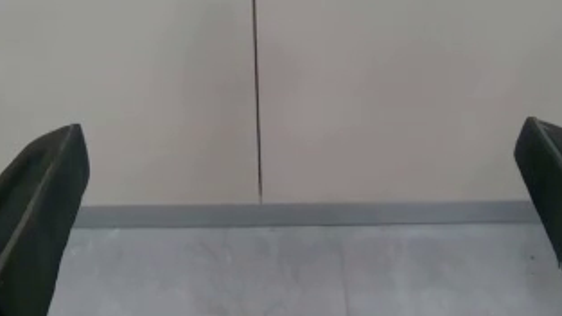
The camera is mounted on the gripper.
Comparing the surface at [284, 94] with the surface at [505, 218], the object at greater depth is the surface at [505, 218].
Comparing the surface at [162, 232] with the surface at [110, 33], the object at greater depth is the surface at [162, 232].
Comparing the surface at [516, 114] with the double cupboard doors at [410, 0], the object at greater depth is the surface at [516, 114].
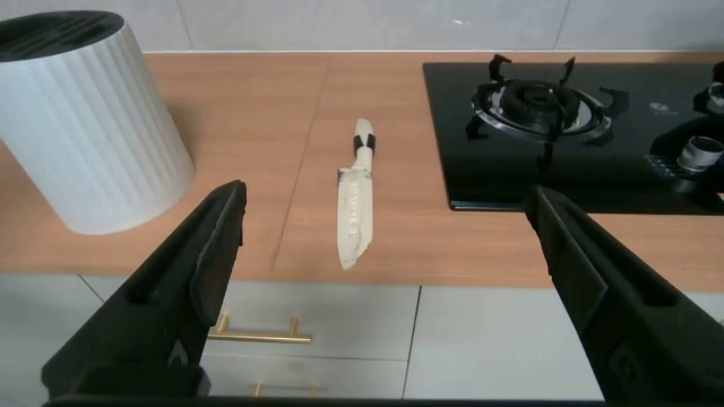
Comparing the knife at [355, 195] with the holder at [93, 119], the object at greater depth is the knife.
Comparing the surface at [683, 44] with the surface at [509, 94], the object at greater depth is the surface at [683, 44].
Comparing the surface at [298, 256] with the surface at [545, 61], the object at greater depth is the surface at [545, 61].
